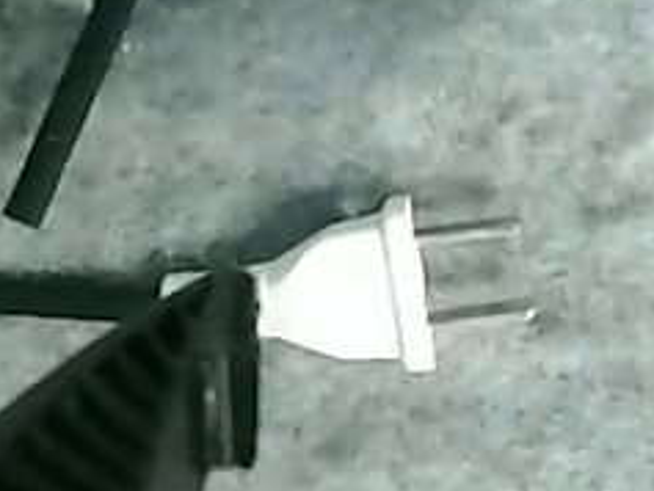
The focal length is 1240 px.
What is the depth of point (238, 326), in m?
0.120
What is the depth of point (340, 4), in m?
0.177
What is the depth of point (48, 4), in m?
0.178
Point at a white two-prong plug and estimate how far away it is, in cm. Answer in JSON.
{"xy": [346, 296], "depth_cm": 17.5}
